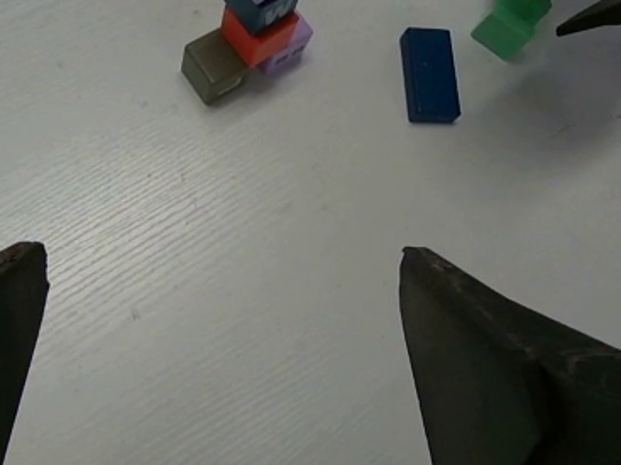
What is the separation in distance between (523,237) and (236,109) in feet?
0.634

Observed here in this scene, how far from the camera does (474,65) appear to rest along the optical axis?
44.4 cm

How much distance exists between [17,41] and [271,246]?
191 millimetres

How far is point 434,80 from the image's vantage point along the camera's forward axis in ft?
1.367

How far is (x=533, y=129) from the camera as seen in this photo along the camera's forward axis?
17.49 inches

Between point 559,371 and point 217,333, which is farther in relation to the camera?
point 217,333

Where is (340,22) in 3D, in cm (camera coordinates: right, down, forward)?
(1.9, -13.6, 42.6)

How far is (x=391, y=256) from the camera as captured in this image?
15.68 inches

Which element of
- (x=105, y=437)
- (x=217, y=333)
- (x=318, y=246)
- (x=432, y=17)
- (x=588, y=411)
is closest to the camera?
(x=588, y=411)

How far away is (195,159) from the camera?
1.246ft

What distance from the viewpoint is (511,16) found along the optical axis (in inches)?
16.77

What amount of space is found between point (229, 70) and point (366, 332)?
16.6cm

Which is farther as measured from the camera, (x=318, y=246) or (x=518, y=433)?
(x=318, y=246)

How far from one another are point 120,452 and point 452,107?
27.6cm

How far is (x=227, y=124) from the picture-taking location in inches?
15.34

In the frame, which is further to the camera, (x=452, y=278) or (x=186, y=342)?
(x=186, y=342)

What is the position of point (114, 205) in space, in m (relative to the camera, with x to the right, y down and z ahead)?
(-0.109, -0.015, 0.362)

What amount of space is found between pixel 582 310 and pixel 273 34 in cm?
25.0

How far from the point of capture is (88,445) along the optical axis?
1.091 ft

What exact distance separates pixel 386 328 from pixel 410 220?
6.7 cm

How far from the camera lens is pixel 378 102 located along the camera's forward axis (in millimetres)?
419

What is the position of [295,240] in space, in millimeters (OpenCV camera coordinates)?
(-9, 4, 385)

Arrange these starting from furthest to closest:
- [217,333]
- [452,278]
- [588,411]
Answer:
1. [217,333]
2. [452,278]
3. [588,411]
